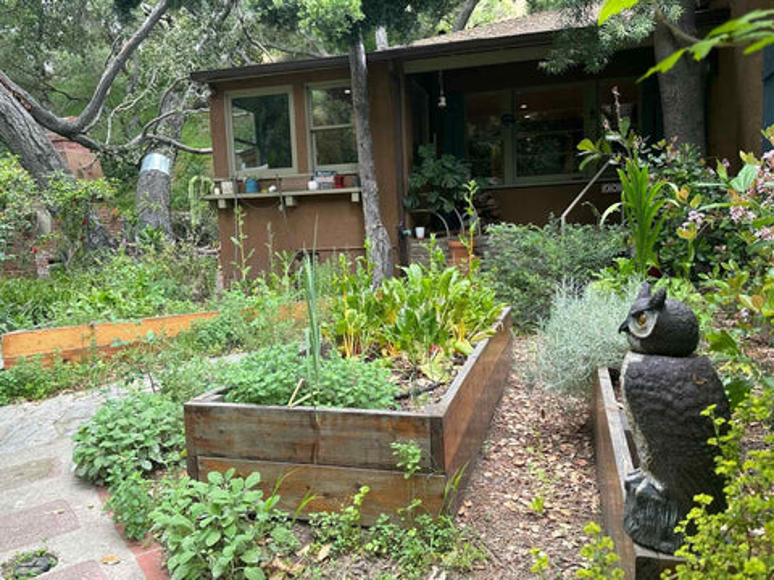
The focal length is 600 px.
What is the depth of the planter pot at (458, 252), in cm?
737.9
